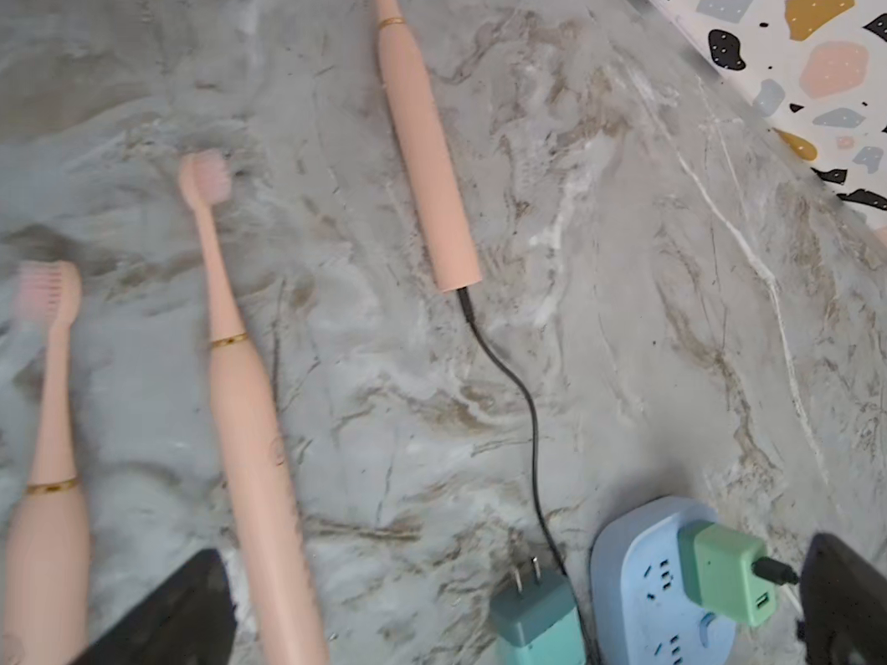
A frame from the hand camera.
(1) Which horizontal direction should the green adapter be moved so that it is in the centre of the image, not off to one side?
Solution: Left.
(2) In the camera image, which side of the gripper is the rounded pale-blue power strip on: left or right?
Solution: Right.
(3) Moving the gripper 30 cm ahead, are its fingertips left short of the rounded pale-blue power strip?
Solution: No.
